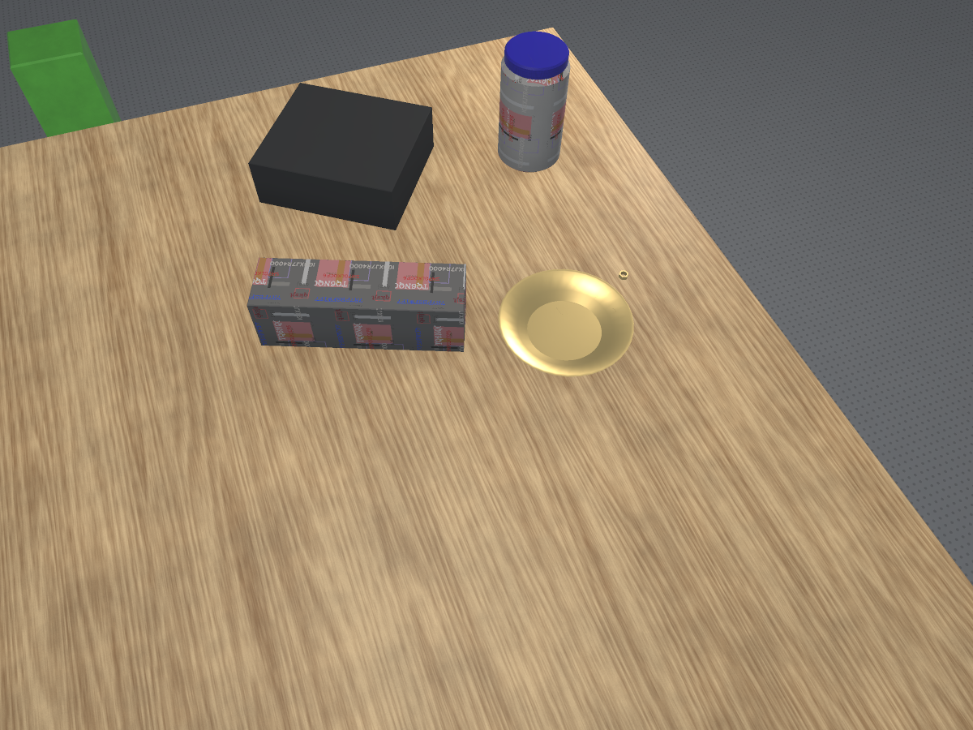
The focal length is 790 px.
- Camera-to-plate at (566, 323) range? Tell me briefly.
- Its depth is about 85.4 centimeters.
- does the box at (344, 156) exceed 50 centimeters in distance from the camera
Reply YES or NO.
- YES
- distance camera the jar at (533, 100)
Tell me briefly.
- Depth: 89.8 centimeters.
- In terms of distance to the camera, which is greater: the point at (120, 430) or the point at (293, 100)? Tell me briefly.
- The point at (293, 100), I'd say.
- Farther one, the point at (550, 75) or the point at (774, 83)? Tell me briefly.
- The point at (774, 83).
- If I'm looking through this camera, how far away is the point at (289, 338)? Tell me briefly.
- About 82.2 centimeters.
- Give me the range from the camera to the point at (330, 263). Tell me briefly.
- About 81.1 centimeters from the camera.
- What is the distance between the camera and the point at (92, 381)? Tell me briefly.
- 80.5 centimeters or so.
